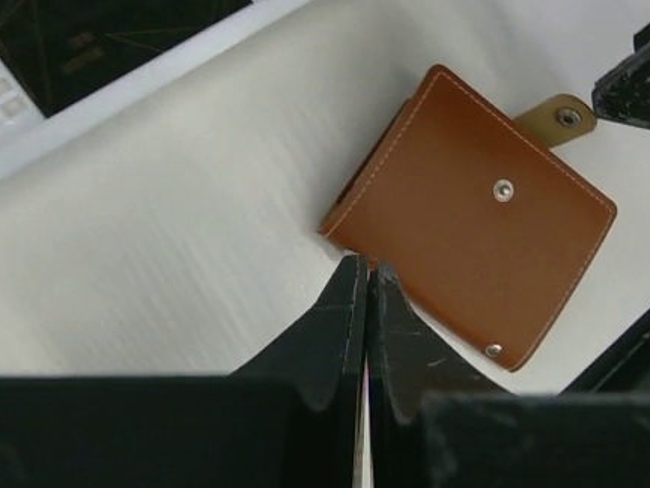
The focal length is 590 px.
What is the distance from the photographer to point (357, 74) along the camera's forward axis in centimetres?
23.9

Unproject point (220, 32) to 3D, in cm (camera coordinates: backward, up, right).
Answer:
(-18.3, 6.7, -3.3)

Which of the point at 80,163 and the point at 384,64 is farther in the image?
the point at 384,64

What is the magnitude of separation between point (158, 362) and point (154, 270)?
0.03 metres

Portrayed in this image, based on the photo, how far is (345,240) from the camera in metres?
0.22

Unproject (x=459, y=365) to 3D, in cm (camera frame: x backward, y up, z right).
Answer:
(-8.4, -1.7, 1.9)

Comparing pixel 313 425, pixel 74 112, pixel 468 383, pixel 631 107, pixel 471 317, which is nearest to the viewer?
pixel 313 425

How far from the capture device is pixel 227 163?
0.22 m

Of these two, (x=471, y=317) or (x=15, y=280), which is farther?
(x=471, y=317)

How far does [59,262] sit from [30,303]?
0.051 ft

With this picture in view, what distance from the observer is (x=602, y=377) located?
26.9 cm

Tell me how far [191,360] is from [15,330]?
0.188 ft

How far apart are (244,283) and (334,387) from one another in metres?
0.15

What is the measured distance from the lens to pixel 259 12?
187 millimetres

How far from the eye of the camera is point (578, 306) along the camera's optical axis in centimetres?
26.6

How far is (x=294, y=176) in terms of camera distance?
229 mm

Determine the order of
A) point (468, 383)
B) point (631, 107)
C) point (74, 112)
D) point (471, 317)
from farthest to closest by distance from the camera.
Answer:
1. point (471, 317)
2. point (631, 107)
3. point (74, 112)
4. point (468, 383)

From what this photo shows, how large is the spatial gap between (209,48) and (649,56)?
13.9 centimetres

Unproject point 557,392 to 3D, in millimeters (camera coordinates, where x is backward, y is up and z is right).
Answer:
(-260, -66, 104)

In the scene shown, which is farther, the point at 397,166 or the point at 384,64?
the point at 384,64

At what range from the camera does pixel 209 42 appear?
182mm

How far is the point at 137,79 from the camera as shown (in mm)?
176

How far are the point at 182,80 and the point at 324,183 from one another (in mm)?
66
